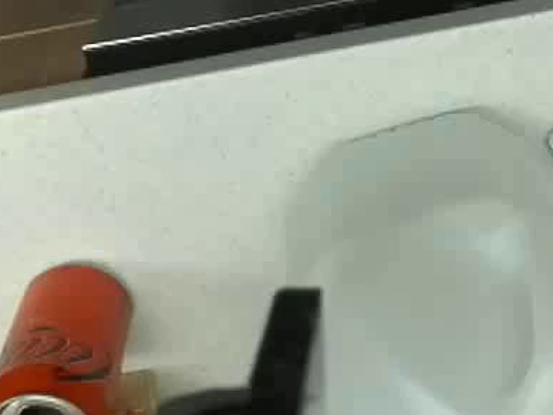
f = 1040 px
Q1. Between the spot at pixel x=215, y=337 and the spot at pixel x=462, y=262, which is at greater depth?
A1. The spot at pixel x=215, y=337

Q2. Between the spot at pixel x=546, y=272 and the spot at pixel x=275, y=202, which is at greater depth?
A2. The spot at pixel x=275, y=202

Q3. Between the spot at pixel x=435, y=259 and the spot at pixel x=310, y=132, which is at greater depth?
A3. The spot at pixel x=310, y=132

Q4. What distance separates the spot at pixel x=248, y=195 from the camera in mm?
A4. 642 millimetres

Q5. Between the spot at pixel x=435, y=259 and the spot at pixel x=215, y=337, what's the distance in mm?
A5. 234 millimetres

